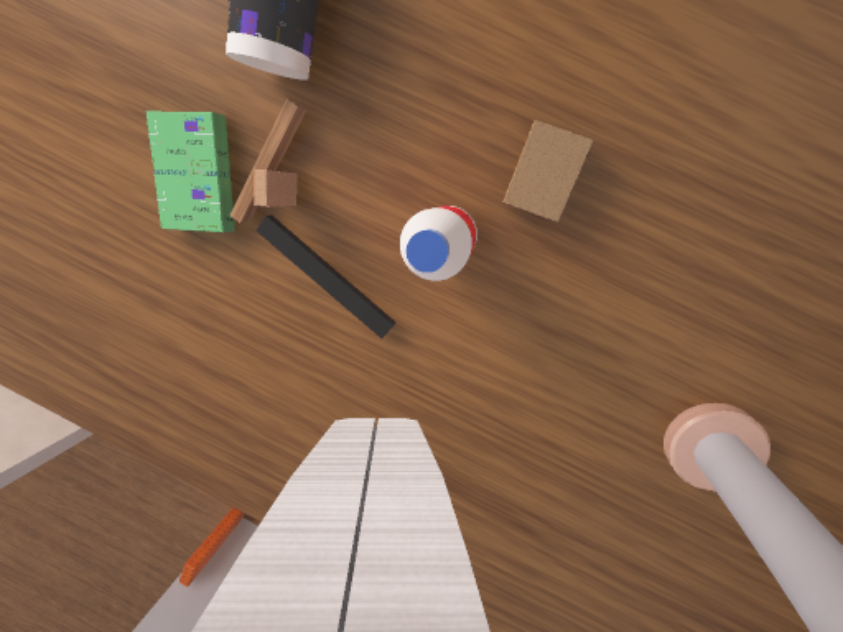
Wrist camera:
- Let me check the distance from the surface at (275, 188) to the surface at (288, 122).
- 66 mm
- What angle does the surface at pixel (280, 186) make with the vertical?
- 0°
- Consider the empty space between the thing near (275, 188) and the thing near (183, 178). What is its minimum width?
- 60 mm
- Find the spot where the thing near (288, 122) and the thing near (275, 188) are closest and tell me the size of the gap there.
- 10 mm
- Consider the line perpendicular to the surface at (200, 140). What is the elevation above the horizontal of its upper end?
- 90°
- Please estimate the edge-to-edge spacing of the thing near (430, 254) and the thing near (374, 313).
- 79 mm
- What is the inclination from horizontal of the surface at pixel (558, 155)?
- 0°
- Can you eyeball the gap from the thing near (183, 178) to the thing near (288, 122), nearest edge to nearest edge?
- 8 mm
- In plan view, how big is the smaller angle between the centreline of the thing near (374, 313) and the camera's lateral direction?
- 40°
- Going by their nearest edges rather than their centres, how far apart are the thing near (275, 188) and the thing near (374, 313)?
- 19 mm
